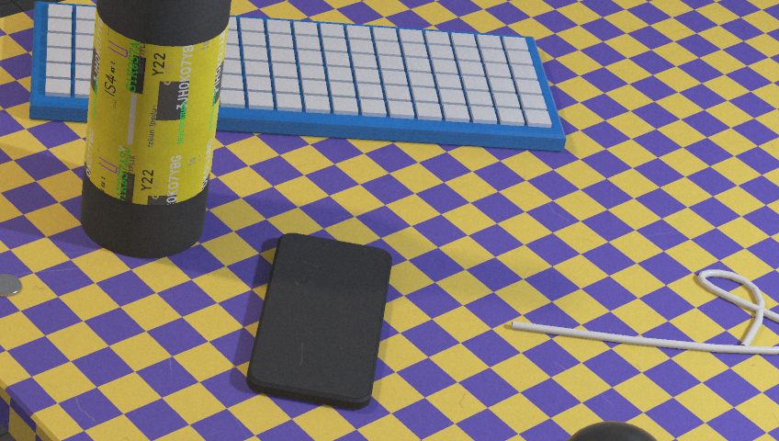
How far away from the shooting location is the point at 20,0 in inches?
105.20

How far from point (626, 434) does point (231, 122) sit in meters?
0.40

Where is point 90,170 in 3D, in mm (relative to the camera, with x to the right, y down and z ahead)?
(-177, -30, 1221)

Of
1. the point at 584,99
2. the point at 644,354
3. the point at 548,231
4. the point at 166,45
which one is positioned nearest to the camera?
the point at 166,45

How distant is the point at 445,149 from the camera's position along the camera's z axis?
1382 millimetres

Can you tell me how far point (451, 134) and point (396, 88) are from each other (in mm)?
54

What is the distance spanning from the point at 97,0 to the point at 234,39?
264mm

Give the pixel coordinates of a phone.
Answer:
[321,322]

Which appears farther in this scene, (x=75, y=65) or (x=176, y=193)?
(x=75, y=65)

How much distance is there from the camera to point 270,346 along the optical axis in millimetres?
1176

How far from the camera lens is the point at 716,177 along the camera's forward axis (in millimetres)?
1404

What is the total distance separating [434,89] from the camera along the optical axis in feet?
4.62

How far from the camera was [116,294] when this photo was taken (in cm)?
120.6

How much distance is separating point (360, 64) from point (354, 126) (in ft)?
0.23

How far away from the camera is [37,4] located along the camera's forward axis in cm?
142.7

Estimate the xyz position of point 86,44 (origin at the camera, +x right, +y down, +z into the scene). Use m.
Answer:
(-0.204, -0.119, 1.388)

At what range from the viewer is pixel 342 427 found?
1.14 m
